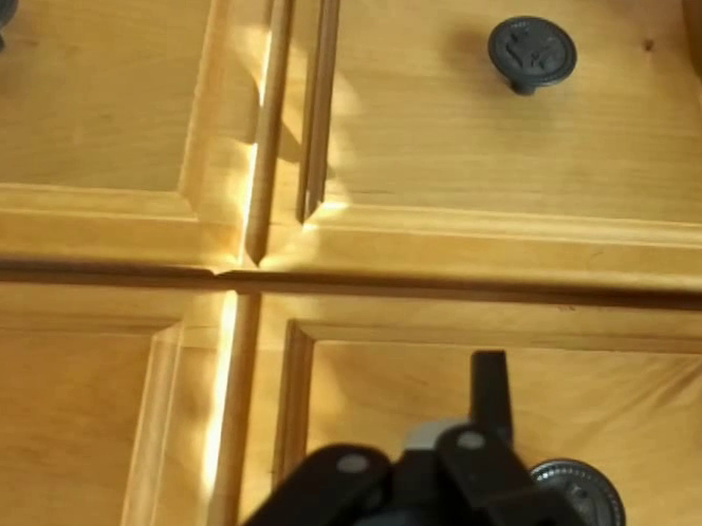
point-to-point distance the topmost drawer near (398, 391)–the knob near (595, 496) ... 6 cm
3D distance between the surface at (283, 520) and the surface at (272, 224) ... 16 cm
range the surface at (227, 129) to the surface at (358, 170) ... 5 cm
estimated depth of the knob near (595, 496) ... 19 cm
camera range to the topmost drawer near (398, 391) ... 23 cm
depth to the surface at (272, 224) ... 26 cm
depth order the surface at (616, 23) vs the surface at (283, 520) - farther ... the surface at (616, 23)
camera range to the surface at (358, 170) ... 26 cm
